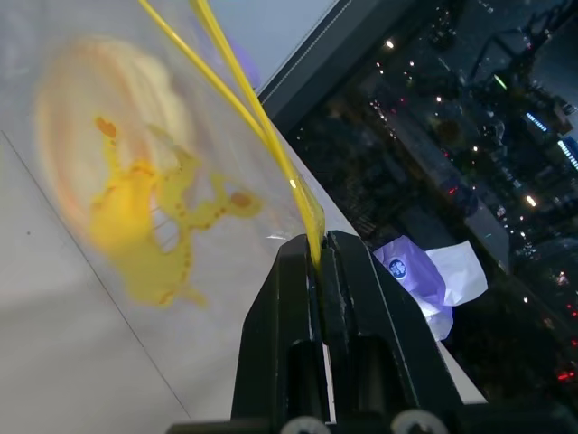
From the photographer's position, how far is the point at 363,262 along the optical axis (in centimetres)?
7.7

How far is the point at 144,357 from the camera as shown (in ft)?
0.737

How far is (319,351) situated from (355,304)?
1.1 cm

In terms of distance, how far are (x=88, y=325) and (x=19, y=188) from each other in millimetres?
101

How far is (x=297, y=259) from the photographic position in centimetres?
8.0

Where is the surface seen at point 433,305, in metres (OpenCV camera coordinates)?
(0.197, 0.117, 0.471)

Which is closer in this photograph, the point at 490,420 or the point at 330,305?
the point at 490,420

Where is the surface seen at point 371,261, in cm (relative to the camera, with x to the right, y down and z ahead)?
(1.9, 1.0, 7.7)

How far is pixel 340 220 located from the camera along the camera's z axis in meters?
0.499

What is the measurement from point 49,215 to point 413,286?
1.419 ft

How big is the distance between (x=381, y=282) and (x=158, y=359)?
8.05 inches

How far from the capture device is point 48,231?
0.747ft

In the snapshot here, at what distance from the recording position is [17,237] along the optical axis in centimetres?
21.3

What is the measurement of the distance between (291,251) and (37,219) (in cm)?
21.6

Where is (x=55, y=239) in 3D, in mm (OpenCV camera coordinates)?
(-148, 14, 228)

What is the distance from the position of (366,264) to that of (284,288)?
0.019 meters

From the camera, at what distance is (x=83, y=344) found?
205mm

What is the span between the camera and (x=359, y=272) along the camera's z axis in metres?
0.073

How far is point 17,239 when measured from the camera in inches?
8.37
